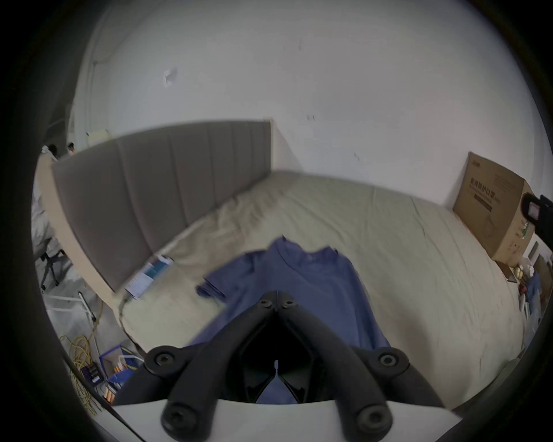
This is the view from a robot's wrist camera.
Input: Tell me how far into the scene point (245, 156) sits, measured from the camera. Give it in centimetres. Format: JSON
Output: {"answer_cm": 78.0}
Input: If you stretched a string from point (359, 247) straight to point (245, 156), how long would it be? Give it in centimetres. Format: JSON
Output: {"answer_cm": 67.0}
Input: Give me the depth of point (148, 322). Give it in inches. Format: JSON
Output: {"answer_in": 8.6}
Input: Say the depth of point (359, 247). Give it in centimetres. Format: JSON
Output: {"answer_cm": 43.3}
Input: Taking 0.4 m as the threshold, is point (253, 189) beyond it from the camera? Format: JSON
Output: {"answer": true}
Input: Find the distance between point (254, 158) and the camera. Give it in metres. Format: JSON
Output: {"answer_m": 0.863}
